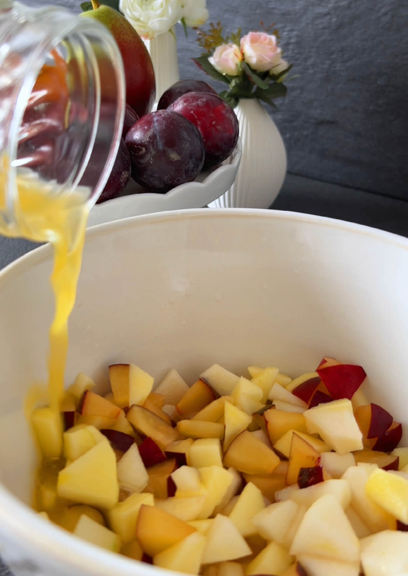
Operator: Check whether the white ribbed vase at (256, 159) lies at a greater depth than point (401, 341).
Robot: Yep
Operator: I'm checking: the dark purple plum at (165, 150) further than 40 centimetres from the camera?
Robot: Yep
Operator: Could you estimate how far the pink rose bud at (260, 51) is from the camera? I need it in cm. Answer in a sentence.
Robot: The pink rose bud at (260, 51) is at a depth of 66.3 centimetres.
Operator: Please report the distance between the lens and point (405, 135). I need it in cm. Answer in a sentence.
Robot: The range from the camera to point (405, 135) is 73.7 centimetres.
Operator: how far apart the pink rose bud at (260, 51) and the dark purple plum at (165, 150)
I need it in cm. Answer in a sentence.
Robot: A string stretched from the pink rose bud at (260, 51) to the dark purple plum at (165, 150) would measure 15.4 centimetres.
